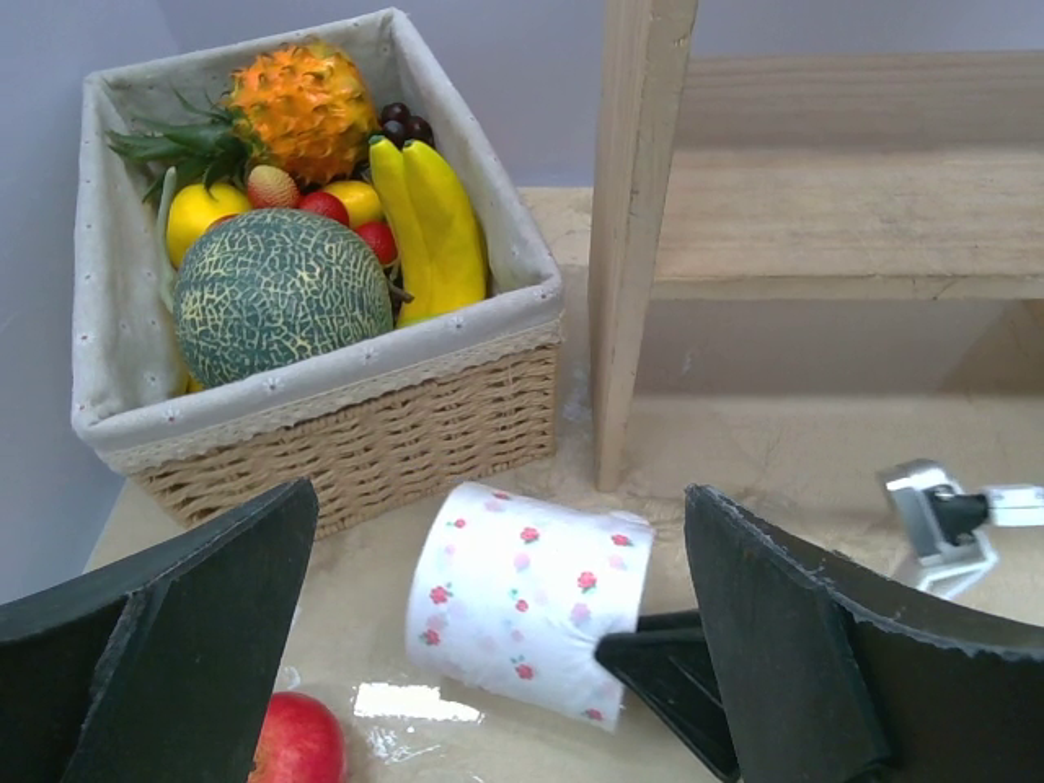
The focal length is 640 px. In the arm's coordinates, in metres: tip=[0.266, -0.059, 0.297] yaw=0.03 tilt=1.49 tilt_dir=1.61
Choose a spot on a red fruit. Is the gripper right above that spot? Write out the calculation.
Red fruit: at (382, 232)
Going straight down, the gripper lands at: (531, 709)
Offset right in the picture ≈ -0.110 m
Offset up in the picture ≈ 0.315 m
Picture right, in the arm's axes = (cos(yaw), sin(yaw)) = (cos(0.03), sin(0.03)) = (1.000, 0.030)
Picture up, in the arm's axes = (-sin(yaw), cos(yaw)) = (-0.030, 1.000)
Move = offset right * picture right + offset up * picture up = -0.110 * (1.000, 0.030) + 0.315 * (-0.030, 1.000) = (-0.119, 0.312) m
New position = tip + move = (0.266, -0.059) + (-0.119, 0.312) = (0.147, 0.253) m
Distance to move = sqrt((-0.119)^2 + 0.312^2) = 0.334 m
Lined up (within 0.02 m)? 0.334 >= 0.02, so no
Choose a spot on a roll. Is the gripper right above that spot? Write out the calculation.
Roll: at (524, 579)
Going straight down, the gripper lands at: (531, 709)
Offset right in the picture ≈ -0.002 m
Offset up in the picture ≈ 0.049 m
Picture right, in the arm's axes = (cos(yaw), sin(yaw)) = (cos(0.03), sin(0.03)) = (1.000, 0.030)
Picture up, in the arm's axes = (-sin(yaw), cos(yaw)) = (-0.030, 1.000)
Move = offset right * picture right + offset up * picture up = -0.002 * (1.000, 0.030) + 0.049 * (-0.030, 1.000) = (-0.003, 0.049) m
New position = tip + move = (0.266, -0.059) + (-0.003, 0.049) = (0.263, -0.010) m
Distance to move = sqrt((-0.003)^2 + 0.049^2) = 0.049 m
Lined up (within 0.02 m)? 0.049 >= 0.02, so no
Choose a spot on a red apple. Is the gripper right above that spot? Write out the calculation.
Red apple: at (302, 749)
Going straight down, the gripper lands at: (531, 709)
Offset right in the picture ≈ -0.115 m
Offset up in the picture ≈ -0.021 m
Picture right, in the arm's axes = (cos(yaw), sin(yaw)) = (cos(0.03), sin(0.03)) = (1.000, 0.030)
Picture up, in the arm's axes = (-sin(yaw), cos(yaw)) = (-0.030, 1.000)
Move = offset right * picture right + offset up * picture up = -0.115 * (1.000, 0.030) + (-0.021) * (-0.030, 1.000) = (-0.114, -0.024) m
New position = tip + move = (0.266, -0.059) + (-0.114, -0.024) = (0.152, -0.083) m
Distance to move = sqrt((-0.114)^2 + (-0.024)^2) = 0.116 m
Lined up (within 0.02 m)? 0.116 >= 0.02, so no
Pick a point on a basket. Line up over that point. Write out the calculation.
Basket: at (403, 415)
Going straight down, the gripper lands at: (531, 709)
Offset right in the picture ≈ -0.074 m
Offset up in the picture ≈ 0.149 m
Picture right, in the arm's axes = (cos(yaw), sin(yaw)) = (cos(0.03), sin(0.03)) = (1.000, 0.030)
Picture up, in the arm's axes = (-sin(yaw), cos(yaw)) = (-0.030, 1.000)
Move = offset right * picture right + offset up * picture up = -0.074 * (1.000, 0.030) + 0.149 * (-0.030, 1.000) = (-0.078, 0.147) m
New position = tip + move = (0.266, -0.059) + (-0.078, 0.147) = (0.188, 0.088) m
Distance to move = sqrt((-0.078)^2 + 0.147^2) = 0.166 m
Already lined up (within 0.02 m)? 0.166 >= 0.02, so no
